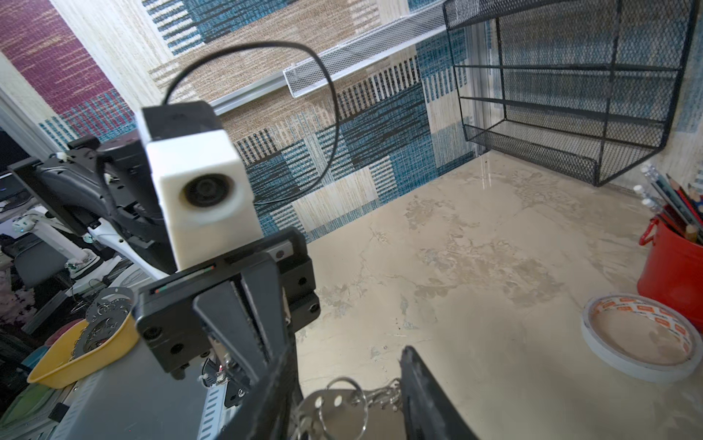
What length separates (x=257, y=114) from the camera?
24.39 inches

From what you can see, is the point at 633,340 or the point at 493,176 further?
the point at 493,176

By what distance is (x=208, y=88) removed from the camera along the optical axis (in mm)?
570

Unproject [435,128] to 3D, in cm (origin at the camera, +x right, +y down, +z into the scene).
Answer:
(26.2, -24.7, 74.2)

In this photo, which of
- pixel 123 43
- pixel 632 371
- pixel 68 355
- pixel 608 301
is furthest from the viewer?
pixel 68 355

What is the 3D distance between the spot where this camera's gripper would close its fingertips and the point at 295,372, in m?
0.02

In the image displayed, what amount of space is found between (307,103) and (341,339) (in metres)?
0.52

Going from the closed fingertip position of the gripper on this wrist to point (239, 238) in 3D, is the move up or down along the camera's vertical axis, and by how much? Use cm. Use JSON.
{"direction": "up", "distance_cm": 3.8}

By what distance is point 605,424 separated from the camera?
0.26 m

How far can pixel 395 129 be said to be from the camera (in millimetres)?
716

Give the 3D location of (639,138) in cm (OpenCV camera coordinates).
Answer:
(49.2, -12.3, 41.6)

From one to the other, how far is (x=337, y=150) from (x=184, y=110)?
24.05 inches

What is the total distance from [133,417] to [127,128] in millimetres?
569

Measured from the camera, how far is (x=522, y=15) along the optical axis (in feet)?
1.72

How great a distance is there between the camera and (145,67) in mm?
528

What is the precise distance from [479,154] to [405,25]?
1.426 feet

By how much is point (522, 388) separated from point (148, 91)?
83.6cm

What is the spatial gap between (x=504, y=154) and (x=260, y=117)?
2.198 feet

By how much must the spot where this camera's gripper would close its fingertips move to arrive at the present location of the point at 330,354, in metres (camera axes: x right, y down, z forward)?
(-0.029, 0.174, 0.339)

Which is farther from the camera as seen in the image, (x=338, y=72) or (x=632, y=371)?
(x=338, y=72)

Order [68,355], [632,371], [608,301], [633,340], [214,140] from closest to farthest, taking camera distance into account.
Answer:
[214,140], [632,371], [633,340], [608,301], [68,355]

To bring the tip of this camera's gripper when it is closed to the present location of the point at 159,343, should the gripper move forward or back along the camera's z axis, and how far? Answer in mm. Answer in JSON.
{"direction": "forward", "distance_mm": 34}

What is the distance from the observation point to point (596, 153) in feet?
1.59

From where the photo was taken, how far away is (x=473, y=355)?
0.35 meters

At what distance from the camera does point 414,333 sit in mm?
404

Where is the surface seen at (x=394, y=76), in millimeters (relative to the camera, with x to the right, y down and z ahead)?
(124, -347, 654)

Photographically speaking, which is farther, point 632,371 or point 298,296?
point 632,371
